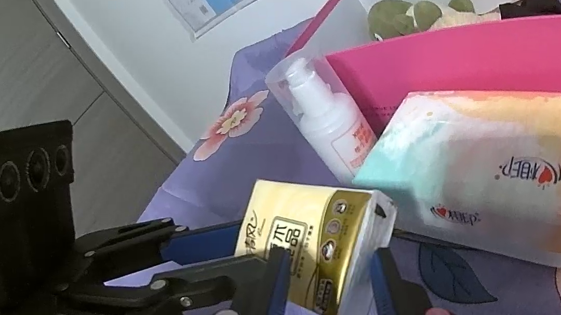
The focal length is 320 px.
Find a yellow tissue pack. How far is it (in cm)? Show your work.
Position in the image: (310, 236)
Edges: (293, 303), (329, 186)
Apparent span = √((329 - 293)² + (303 - 186)²) = 122 px
Real span ≈ 5.0 cm
Depth = focal length × real span / apparent span = 320 × 5.0 / 122 = 13.1 cm
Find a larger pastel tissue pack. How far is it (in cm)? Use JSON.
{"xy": [486, 174], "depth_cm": 13.6}
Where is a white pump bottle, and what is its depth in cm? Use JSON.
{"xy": [331, 122], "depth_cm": 21.1}
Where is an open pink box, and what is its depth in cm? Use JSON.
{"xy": [486, 70], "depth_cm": 17.2}
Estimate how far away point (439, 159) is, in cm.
15.7
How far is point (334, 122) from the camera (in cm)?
21.1
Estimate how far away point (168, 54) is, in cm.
87.9
